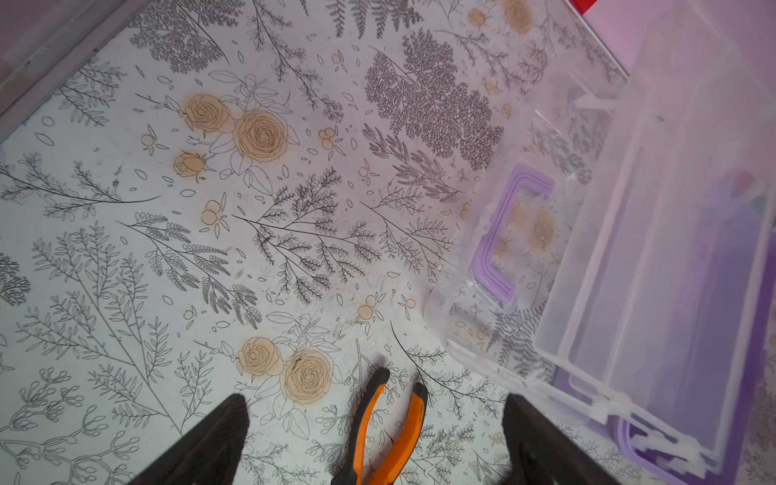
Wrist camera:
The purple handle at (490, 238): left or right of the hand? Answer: right
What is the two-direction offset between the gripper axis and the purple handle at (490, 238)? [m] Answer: right by 0.117 / down by 0.021
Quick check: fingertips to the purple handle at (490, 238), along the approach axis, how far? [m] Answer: 0.187
